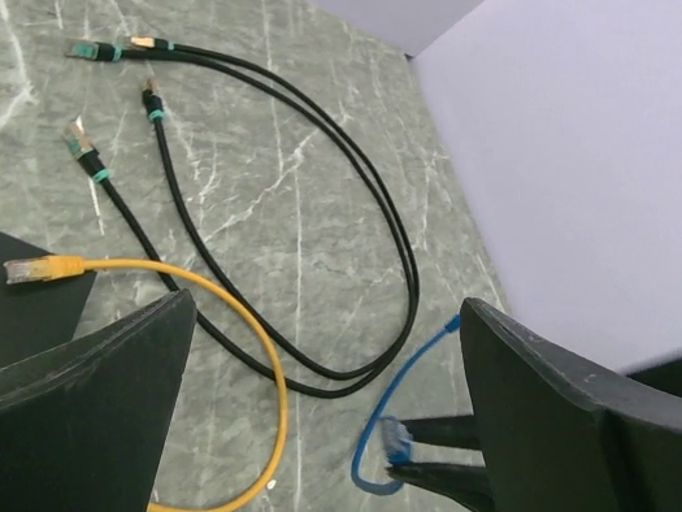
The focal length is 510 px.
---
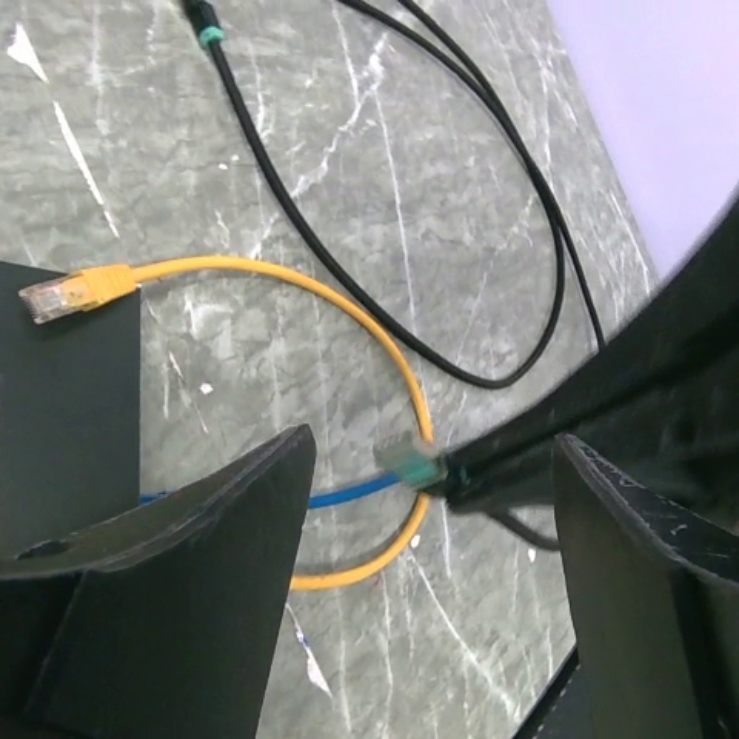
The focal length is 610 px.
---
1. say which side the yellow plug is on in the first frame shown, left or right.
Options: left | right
left
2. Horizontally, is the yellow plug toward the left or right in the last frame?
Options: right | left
left
